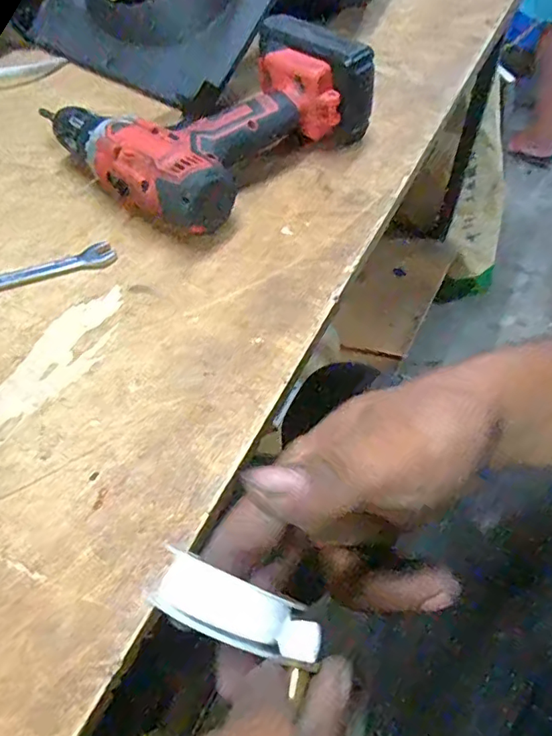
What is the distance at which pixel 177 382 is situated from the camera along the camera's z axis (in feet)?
0.986

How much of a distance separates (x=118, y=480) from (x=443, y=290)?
120.3 cm

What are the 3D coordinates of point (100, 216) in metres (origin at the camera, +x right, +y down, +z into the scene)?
(-0.133, -0.115, 0.398)

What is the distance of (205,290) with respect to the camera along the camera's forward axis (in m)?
0.347

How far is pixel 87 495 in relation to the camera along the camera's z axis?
10.32 inches

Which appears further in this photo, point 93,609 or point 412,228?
point 412,228

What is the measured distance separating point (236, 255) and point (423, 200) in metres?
0.966

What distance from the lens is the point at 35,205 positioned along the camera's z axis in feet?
1.351

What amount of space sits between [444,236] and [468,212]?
0.288ft

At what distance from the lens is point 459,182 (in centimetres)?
120.8

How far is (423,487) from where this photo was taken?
178 millimetres

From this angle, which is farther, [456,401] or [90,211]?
[90,211]

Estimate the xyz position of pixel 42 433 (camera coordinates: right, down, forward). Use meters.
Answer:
(-0.127, 0.036, 0.285)

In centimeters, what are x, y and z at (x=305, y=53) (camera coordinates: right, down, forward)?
(2.2, -24.0, 40.2)

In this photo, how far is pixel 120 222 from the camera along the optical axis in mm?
391

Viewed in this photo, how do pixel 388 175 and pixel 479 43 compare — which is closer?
pixel 388 175

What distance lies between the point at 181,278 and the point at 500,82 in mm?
1111

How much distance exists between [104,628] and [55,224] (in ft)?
0.959

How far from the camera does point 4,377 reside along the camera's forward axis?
311mm

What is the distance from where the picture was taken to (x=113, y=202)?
0.407m

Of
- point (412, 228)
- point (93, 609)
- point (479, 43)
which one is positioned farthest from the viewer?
point (412, 228)

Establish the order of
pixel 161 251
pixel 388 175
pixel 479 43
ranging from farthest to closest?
pixel 479 43, pixel 388 175, pixel 161 251

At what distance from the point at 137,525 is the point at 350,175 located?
1.012 ft
